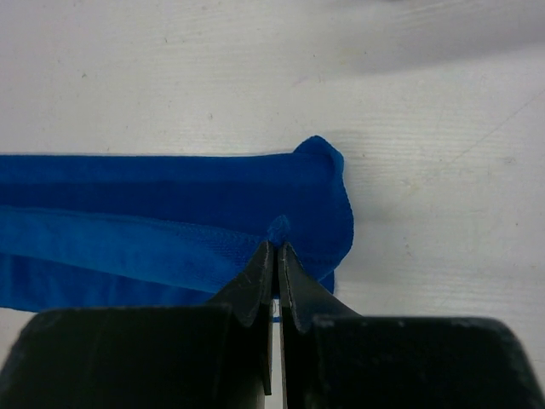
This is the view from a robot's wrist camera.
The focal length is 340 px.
Measured from the camera, the spot at (x=364, y=285) is 23.3 cm away.
The picture puts the spot at (x=142, y=50) at a depth of 27.5 cm.
distance from the spot at (x=453, y=304) to the spot at (x=364, y=285) is roughly 5.7 cm
The spot at (x=146, y=250) sits 25.9 cm from the camera.
